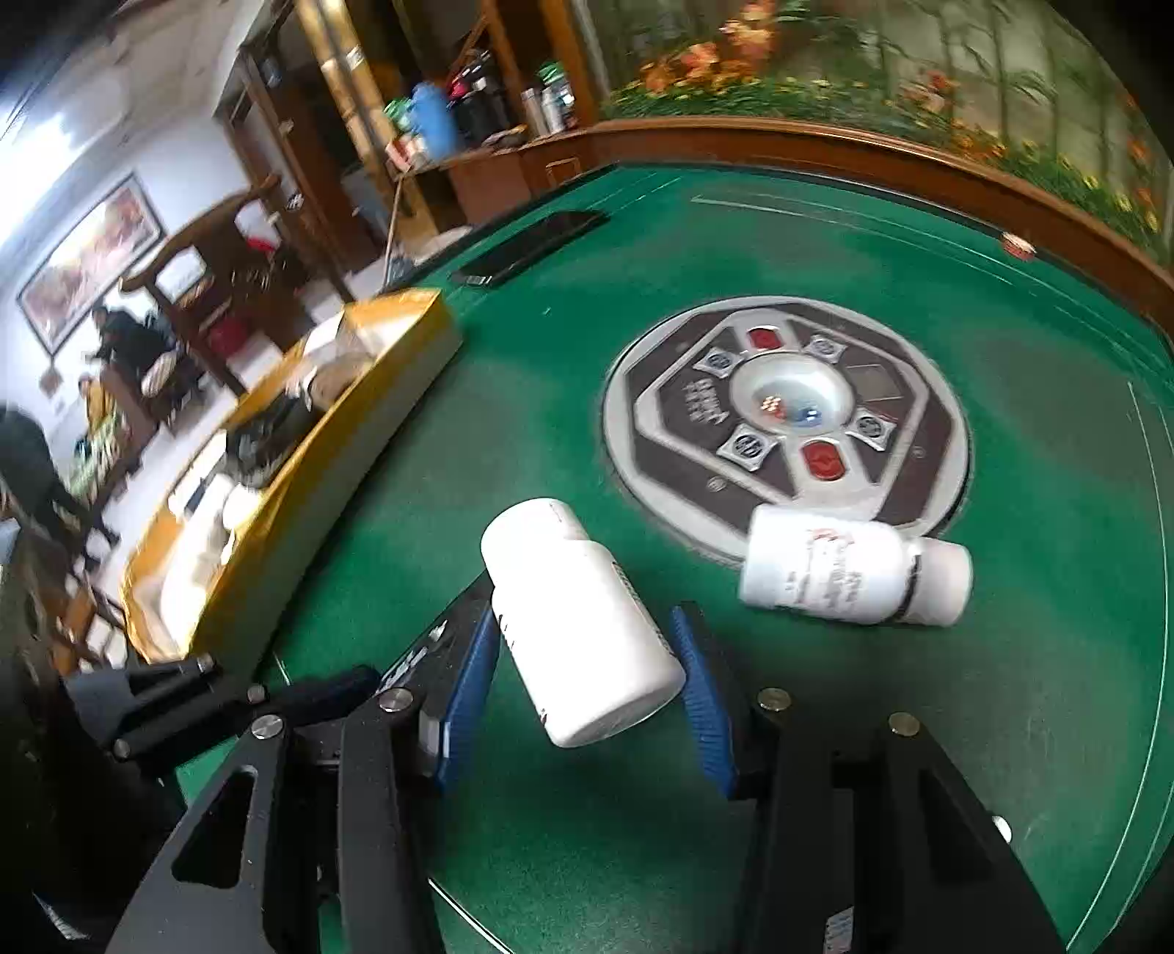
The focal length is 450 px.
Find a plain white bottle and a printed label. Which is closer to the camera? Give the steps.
Plain white bottle: at (580, 624), depth ≈ 9.7 cm
Printed label: at (847, 574), depth ≈ 11.9 cm
Comparison: 9.7 < 11.9
Closer: plain white bottle
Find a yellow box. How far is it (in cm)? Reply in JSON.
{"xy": [345, 456], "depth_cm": 22.1}
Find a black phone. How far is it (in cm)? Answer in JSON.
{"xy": [533, 246], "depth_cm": 37.1}
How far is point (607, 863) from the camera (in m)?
0.11
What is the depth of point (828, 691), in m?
0.12
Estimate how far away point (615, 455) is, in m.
0.21
